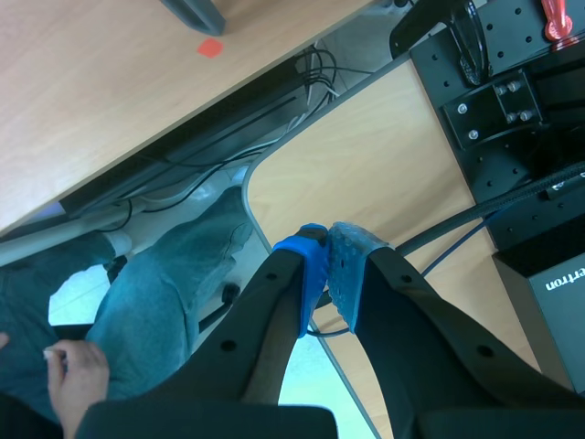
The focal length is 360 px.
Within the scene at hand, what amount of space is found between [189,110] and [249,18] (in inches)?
4.84

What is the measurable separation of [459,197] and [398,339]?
373 millimetres

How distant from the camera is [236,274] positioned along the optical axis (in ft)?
4.010

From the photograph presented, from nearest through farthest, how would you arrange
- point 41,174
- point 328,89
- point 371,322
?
point 371,322, point 41,174, point 328,89

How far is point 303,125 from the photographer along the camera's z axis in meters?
0.408

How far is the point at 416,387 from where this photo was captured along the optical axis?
79 millimetres

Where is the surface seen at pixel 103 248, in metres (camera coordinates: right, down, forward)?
(-0.577, 0.065, 1.075)

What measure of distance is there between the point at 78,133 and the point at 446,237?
1.527 feet

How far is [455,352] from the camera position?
0.066 meters

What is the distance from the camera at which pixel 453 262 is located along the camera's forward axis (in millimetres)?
436

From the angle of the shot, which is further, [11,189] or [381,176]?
[11,189]

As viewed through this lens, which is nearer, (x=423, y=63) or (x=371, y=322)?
(x=371, y=322)

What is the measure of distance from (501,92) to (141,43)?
0.401m

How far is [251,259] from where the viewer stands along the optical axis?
1208mm

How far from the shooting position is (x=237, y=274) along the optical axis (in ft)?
4.010

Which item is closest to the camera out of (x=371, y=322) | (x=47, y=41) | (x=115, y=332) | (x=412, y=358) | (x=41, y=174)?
(x=412, y=358)

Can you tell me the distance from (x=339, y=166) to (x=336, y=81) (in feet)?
2.442

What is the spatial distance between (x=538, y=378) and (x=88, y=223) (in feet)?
3.364

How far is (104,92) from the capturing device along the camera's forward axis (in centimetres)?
42.5

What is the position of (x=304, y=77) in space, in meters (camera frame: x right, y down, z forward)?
(0.015, -0.239, 0.572)

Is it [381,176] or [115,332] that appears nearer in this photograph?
[381,176]

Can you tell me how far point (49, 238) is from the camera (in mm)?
754

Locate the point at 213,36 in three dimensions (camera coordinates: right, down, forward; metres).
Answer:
(-0.093, -0.215, 0.402)
